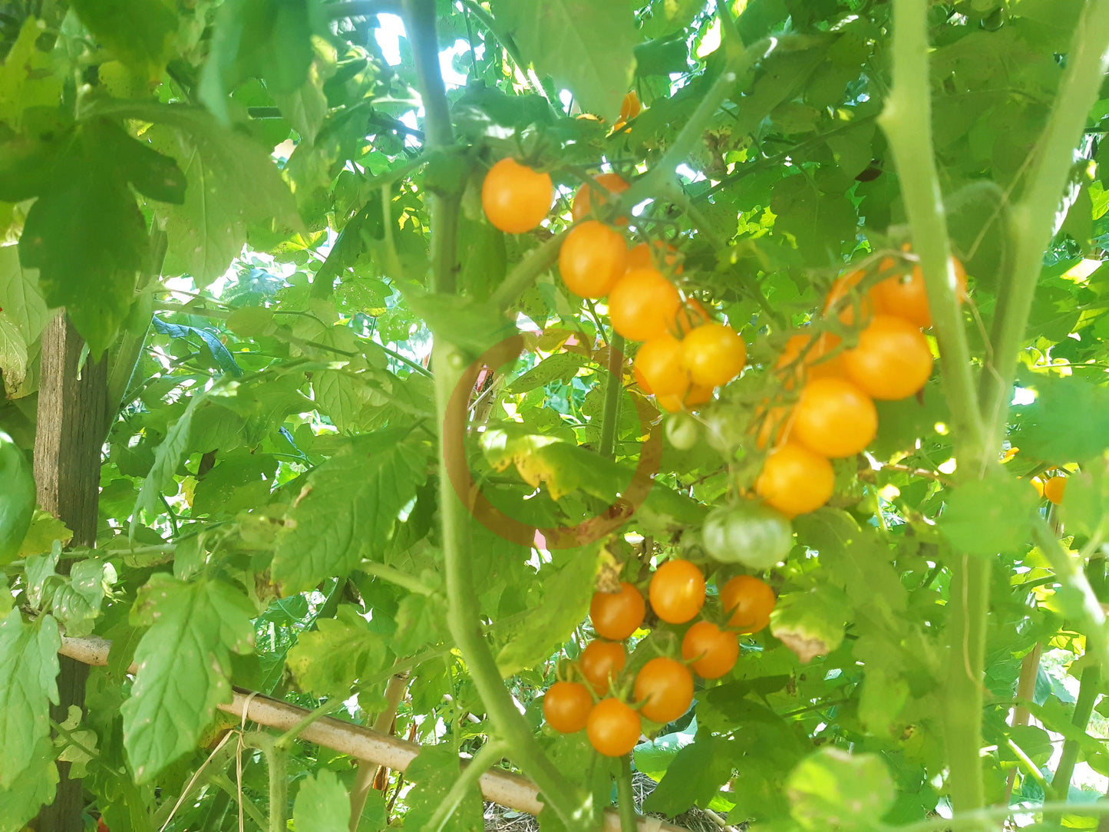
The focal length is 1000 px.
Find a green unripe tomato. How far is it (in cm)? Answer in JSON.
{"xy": [747, 535], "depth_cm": 30.2}
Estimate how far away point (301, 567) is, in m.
0.382
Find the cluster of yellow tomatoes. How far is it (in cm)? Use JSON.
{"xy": [625, 288], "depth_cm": 32.5}
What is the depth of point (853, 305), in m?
0.283
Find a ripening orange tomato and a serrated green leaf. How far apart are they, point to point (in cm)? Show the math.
Ripening orange tomato: at (912, 293), depth ≈ 29.7 cm
Serrated green leaf: at (181, 665), depth ≈ 41.0 cm
Gap in the image plane ≈ 29.5 cm
Depth gap = 41.0 − 29.7 = 11.3 cm
Straight-line distance = √(gap in the image plane² + depth gap²) = √(29.5² + 11.3²) = 31.6 cm
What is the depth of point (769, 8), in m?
0.498
